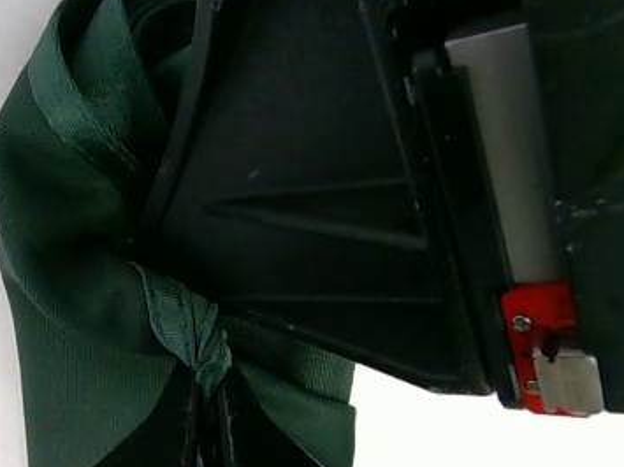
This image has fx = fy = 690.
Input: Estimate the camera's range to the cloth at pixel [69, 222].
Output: 128 mm
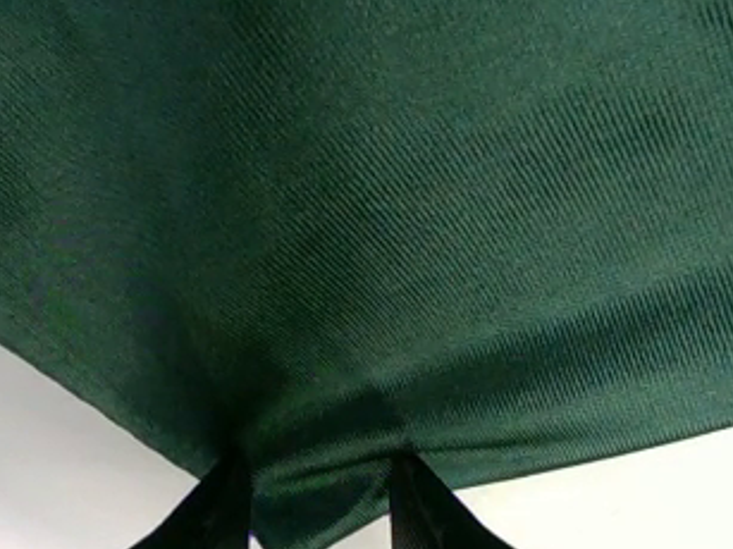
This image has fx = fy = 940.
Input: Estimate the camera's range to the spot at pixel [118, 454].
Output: 149 mm
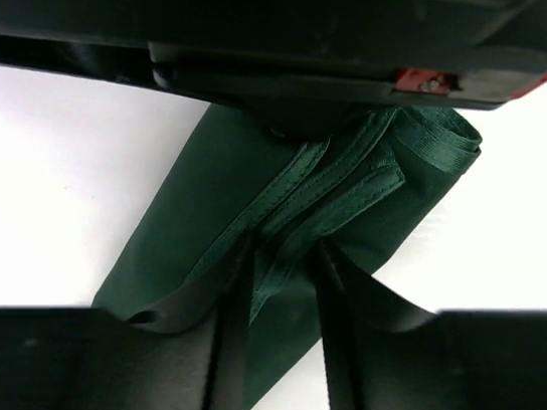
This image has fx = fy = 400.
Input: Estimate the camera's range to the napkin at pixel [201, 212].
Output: 148 mm
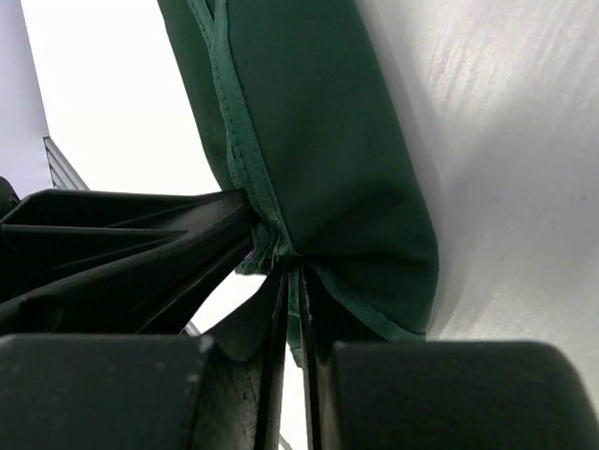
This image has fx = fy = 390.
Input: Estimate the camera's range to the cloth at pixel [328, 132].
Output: 122 mm
